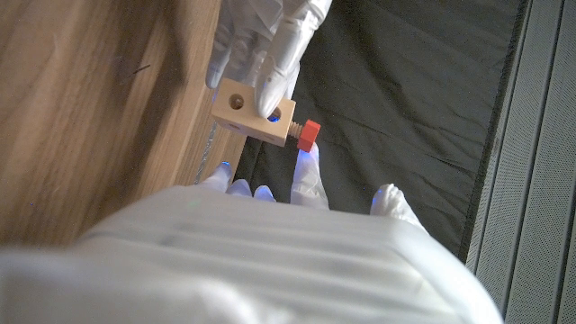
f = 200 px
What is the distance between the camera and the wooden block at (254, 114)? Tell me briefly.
About 161 millimetres.
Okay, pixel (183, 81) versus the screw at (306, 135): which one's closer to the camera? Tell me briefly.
Going with the screw at (306, 135).
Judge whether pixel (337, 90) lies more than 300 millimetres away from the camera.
yes
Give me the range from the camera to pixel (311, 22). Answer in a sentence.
The depth is 133 millimetres.
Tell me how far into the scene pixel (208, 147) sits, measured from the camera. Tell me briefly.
About 381 millimetres from the camera.
